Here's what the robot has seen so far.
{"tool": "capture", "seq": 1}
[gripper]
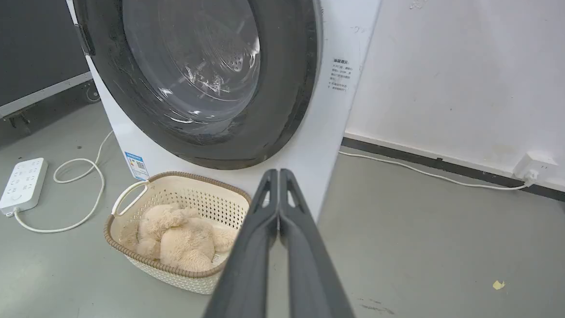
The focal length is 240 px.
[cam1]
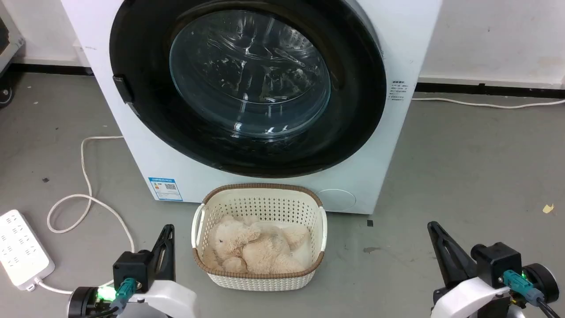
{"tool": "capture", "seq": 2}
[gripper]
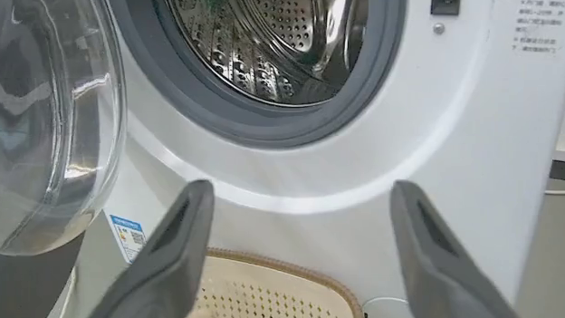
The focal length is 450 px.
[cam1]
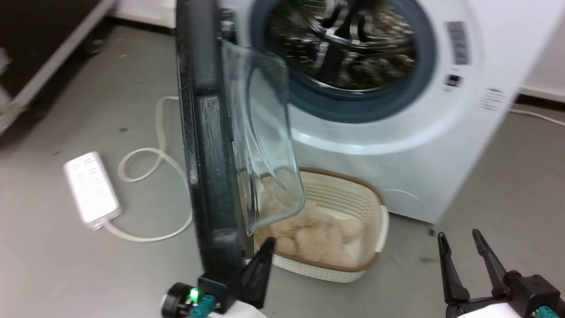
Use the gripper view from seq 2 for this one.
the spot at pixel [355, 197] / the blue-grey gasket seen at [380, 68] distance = 14.2 cm
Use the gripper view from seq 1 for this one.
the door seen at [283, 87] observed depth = 35.8 cm
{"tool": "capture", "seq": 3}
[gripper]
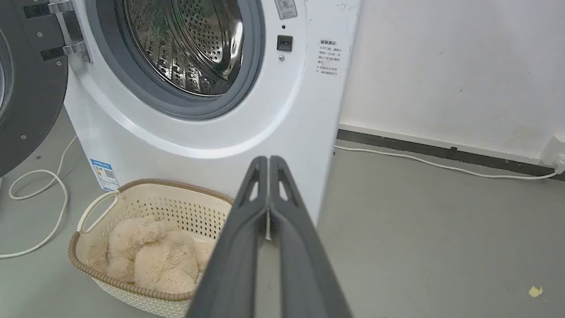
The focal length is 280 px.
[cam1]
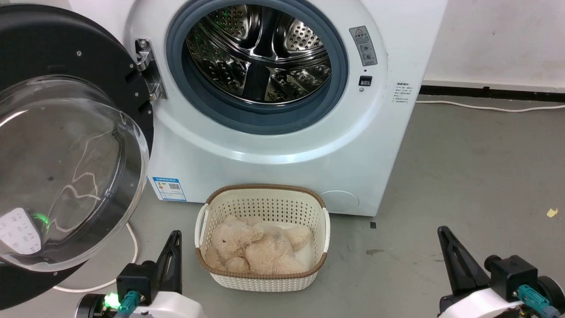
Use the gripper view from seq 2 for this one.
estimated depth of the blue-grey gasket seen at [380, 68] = 40.1 cm
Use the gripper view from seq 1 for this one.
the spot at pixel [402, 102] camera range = 86.5 cm
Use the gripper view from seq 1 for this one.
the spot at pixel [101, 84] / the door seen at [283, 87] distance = 48.3 cm
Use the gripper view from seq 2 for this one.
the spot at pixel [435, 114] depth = 39.7 cm
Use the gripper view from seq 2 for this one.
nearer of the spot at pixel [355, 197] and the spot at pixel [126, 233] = the spot at pixel [355, 197]
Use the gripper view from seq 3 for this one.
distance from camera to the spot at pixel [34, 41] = 41.8 cm
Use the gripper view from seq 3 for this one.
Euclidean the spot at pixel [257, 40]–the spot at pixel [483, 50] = 71.1 cm
